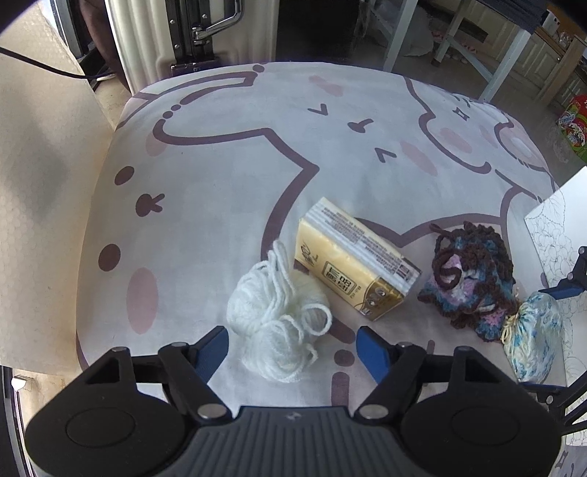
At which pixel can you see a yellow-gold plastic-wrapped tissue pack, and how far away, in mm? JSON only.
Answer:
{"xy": [357, 262], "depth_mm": 144}

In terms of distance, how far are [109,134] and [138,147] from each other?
8.4 cm

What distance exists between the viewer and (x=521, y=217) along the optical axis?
9.73 inches

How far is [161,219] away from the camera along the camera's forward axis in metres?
0.203

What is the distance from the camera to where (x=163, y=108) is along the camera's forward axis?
25.2cm

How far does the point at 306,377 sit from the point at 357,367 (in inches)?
1.40

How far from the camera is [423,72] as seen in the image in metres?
0.698

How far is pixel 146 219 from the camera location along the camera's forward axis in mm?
202

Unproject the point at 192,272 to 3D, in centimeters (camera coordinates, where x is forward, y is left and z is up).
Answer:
(18.8, 7.2, -0.4)

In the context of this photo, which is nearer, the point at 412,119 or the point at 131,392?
the point at 131,392

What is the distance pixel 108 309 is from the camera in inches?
6.87

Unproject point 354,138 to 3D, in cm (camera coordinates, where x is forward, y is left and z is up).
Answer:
(25.1, -6.3, 13.1)

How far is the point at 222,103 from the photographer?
256 millimetres

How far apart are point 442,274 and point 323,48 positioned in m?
0.728

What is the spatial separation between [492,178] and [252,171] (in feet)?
0.952

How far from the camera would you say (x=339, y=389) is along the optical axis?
165 mm

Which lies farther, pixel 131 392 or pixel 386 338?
pixel 386 338

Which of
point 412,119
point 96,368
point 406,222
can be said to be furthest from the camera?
point 412,119
